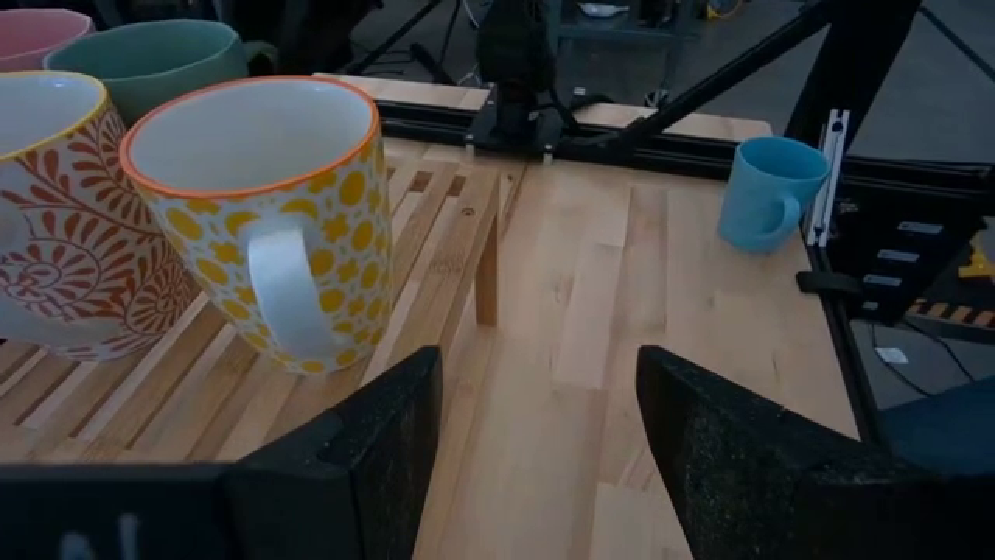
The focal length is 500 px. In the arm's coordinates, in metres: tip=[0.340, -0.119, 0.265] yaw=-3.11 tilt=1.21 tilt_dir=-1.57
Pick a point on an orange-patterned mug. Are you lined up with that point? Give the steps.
Orange-patterned mug: at (95, 287)
Going straight down, the gripper lands: below the picture
Gap right in the picture ≈ -0.170 m
Gap up in the picture ≈ 0.081 m
Picture right, in the arm's axes = (cos(yaw), sin(yaw)) = (cos(-3.11), sin(-3.11)) = (-1.000, -0.032)
Picture up, in the arm's axes = (-sin(yaw), cos(yaw)) = (0.032, -1.000)
Move = gap right * picture right + gap up * picture up = -0.170 * (-1.000, -0.032) + 0.081 * (0.032, -1.000) = (0.173, -0.076) m
Target = tip + move = (0.340, -0.119) + (0.173, -0.076) = (0.513, -0.195) m
Distance to move = sqrt(0.173^2 + (-0.076)^2) = 0.189 m
Lined up (within 0.02 m)? 0.189 >= 0.02, so no
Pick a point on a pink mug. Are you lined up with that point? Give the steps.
Pink mug: at (36, 30)
Going straight down, the gripper lands: below the picture
Gap right in the picture ≈ -0.272 m
Gap up in the picture ≈ 0.238 m
Picture right, in the arm's axes = (cos(yaw), sin(yaw)) = (cos(-3.11), sin(-3.11)) = (-1.000, -0.032)
Picture up, in the arm's axes = (-sin(yaw), cos(yaw)) = (0.032, -1.000)
Move = gap right * picture right + gap up * picture up = -0.272 * (-1.000, -0.032) + 0.238 * (0.032, -1.000) = (0.280, -0.229) m
Target = tip + move = (0.340, -0.119) + (0.280, -0.229) = (0.620, -0.348) m
Distance to move = sqrt(0.280^2 + (-0.229)^2) = 0.362 m
Lined up (within 0.02 m)? 0.362 >= 0.02, so no
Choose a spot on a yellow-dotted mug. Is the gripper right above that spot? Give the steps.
Yellow-dotted mug: at (254, 156)
Going straight down, the gripper lands: below the picture
Gap right in the picture ≈ -0.109 m
Gap up in the picture ≈ 0.117 m
Picture right, in the arm's axes = (cos(yaw), sin(yaw)) = (cos(-3.11), sin(-3.11)) = (-1.000, -0.032)
Picture up, in the arm's axes = (-sin(yaw), cos(yaw)) = (0.032, -1.000)
Move = gap right * picture right + gap up * picture up = -0.109 * (-1.000, -0.032) + 0.117 * (0.032, -1.000) = (0.113, -0.114) m
Target = tip + move = (0.340, -0.119) + (0.113, -0.114) = (0.453, -0.233) m
Distance to move = sqrt(0.113^2 + (-0.114)^2) = 0.161 m
Lined up (within 0.02 m)? 0.161 >= 0.02, so no
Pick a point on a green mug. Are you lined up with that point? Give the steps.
Green mug: at (153, 59)
Going straight down, the gripper lands: below the picture
Gap right in the picture ≈ -0.205 m
Gap up in the picture ≈ 0.225 m
Picture right, in the arm's axes = (cos(yaw), sin(yaw)) = (cos(-3.11), sin(-3.11)) = (-1.000, -0.032)
Picture up, in the arm's axes = (-sin(yaw), cos(yaw)) = (0.032, -1.000)
Move = gap right * picture right + gap up * picture up = -0.205 * (-1.000, -0.032) + 0.225 * (0.032, -1.000) = (0.212, -0.218) m
Target = tip + move = (0.340, -0.119) + (0.212, -0.218) = (0.552, -0.337) m
Distance to move = sqrt(0.212^2 + (-0.218)^2) = 0.304 m
Lined up (within 0.02 m)? 0.304 >= 0.02, so no
